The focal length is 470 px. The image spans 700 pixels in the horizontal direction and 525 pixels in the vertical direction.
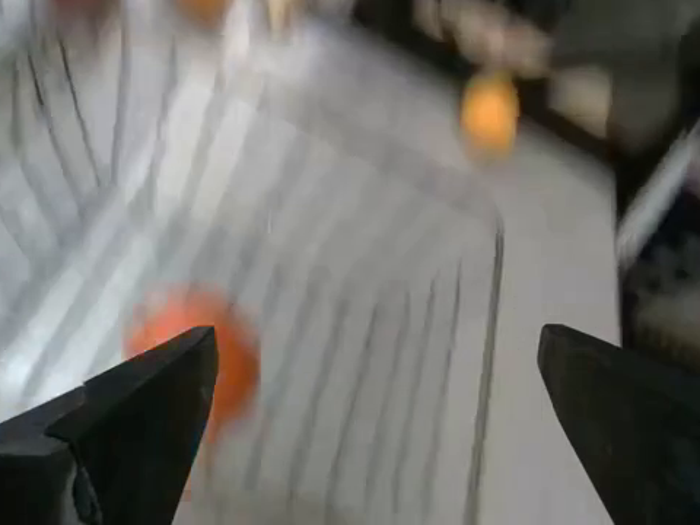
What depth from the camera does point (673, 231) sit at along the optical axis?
0.612 metres

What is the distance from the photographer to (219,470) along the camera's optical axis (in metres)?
0.292

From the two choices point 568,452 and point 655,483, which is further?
point 568,452

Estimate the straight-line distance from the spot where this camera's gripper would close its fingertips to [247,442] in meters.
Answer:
0.231

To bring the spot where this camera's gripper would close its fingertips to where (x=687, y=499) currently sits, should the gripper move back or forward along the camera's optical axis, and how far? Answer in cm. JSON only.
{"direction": "back", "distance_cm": 4.1}

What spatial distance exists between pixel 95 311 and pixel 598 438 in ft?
0.987

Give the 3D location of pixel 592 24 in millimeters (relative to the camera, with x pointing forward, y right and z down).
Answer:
(575, 292, -287)

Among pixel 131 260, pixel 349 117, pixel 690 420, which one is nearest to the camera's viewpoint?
pixel 690 420

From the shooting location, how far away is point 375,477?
1.080 ft

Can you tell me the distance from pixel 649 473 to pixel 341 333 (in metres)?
0.296

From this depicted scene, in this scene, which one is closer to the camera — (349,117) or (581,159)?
(349,117)

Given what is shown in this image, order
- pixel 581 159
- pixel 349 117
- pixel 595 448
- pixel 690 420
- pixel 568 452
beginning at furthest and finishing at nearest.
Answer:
pixel 581 159, pixel 349 117, pixel 568 452, pixel 595 448, pixel 690 420

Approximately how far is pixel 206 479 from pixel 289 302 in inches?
5.23

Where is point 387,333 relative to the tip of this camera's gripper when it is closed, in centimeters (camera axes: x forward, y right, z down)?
(27.2, 2.3, 3.7)

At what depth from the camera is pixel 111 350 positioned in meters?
0.295

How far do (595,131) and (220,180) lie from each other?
1.584 ft

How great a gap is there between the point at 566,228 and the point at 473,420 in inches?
10.20

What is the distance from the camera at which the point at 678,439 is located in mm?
70

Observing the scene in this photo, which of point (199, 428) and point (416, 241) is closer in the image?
point (199, 428)

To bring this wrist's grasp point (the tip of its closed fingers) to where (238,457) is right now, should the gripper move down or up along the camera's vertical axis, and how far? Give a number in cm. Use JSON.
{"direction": "down", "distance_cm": 10.5}

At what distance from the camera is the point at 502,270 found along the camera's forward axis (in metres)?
0.460

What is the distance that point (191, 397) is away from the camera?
90mm

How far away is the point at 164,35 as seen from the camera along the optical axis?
416 mm

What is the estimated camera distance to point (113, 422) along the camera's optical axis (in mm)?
65

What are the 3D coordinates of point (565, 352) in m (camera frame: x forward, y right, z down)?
(0.097, 0.044, 0.018)

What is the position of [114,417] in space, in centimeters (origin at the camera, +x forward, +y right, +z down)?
(6.5, -3.3, 2.2)
